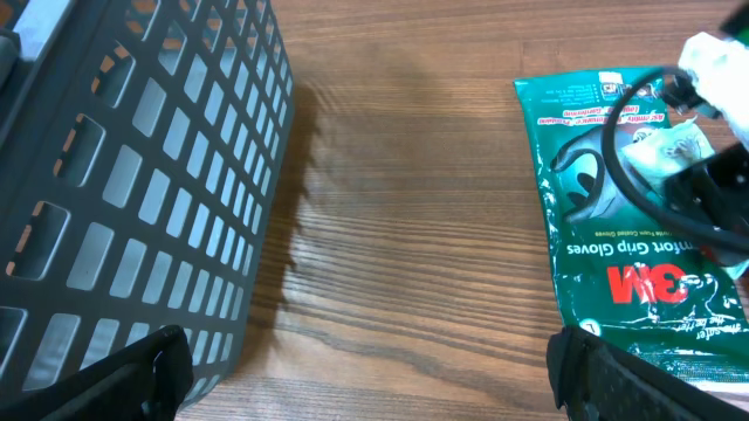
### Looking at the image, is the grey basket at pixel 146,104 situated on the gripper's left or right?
I'd say left.

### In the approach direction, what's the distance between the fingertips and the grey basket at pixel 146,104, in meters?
Around 0.110 m forward.

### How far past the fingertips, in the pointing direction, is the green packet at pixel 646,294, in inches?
About 6.7 in.

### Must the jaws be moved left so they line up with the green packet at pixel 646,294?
No

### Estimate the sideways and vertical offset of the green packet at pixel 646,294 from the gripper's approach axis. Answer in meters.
Go 0.216 m right and 0.119 m down.

